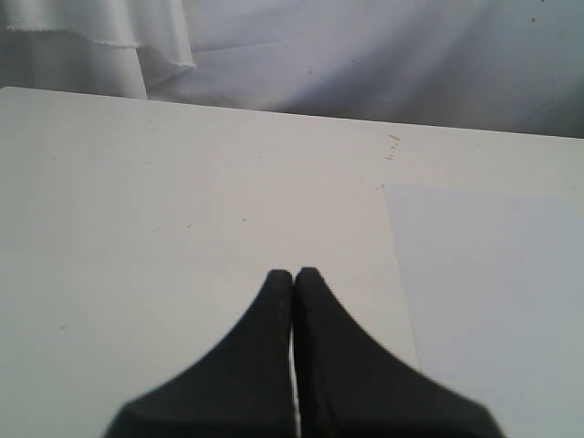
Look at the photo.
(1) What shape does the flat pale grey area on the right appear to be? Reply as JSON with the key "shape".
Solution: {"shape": "rectangle"}
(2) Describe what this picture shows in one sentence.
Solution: A dark gripper points over a mostly bare white tabletop with a flat pale grey area on the right and pale draped fabric behind.
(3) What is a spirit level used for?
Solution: It is used to check whether a surface is perfectly horizontal or vertical.
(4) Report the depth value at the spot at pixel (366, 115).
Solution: 0.891 m
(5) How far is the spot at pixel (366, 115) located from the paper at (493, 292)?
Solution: 0.549 m
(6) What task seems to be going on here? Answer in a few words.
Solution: No clear task; nothing being handled
